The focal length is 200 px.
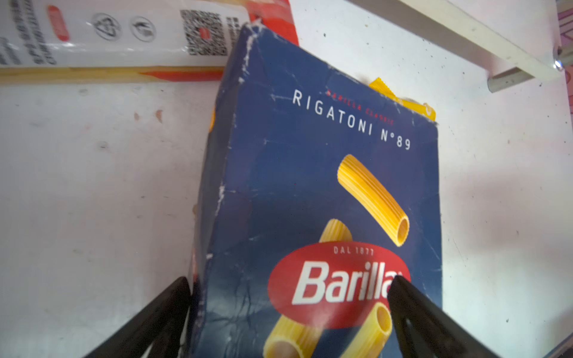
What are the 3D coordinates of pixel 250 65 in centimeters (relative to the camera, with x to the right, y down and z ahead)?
(-1.6, -4.4, 8.5)

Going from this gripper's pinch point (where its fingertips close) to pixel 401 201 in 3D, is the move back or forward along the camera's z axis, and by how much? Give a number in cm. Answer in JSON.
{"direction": "forward", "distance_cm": 2.7}

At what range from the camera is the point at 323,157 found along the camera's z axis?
9.9cm

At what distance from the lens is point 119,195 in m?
0.119

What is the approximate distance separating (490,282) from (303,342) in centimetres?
33.6

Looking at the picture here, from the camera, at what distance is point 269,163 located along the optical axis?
0.282 ft

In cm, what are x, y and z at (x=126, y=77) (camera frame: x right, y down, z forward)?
(-9.4, -5.4, 11.7)

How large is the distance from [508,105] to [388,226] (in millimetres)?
405

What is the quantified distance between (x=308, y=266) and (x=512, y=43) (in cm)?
29.5

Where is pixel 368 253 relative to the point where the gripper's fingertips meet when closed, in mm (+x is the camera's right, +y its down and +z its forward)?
(43, -13, 11)

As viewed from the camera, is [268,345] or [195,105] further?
[195,105]

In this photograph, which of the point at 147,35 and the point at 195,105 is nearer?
the point at 147,35

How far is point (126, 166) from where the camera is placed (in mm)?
122

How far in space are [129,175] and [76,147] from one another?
0.029 m

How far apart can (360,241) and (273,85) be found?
83mm

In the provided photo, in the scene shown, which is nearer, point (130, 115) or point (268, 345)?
point (268, 345)

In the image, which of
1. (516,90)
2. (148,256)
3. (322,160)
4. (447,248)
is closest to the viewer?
(322,160)

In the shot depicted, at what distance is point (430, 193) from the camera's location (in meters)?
0.133

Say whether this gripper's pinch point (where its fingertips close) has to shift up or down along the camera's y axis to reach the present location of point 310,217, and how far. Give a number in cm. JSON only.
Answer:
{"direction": "up", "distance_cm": 3.3}

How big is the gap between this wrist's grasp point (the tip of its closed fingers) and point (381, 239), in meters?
0.057

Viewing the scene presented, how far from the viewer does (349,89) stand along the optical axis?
0.358ft

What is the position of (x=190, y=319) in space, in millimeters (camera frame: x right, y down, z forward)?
(-39, 53, 79)

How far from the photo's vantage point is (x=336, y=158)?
4.04 inches

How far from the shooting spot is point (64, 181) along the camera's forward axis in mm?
110

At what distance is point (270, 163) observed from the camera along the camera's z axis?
8.6 centimetres

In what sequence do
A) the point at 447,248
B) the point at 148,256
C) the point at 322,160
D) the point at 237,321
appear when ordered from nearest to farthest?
the point at 237,321 < the point at 322,160 < the point at 148,256 < the point at 447,248

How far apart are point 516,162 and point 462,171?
16.0 cm
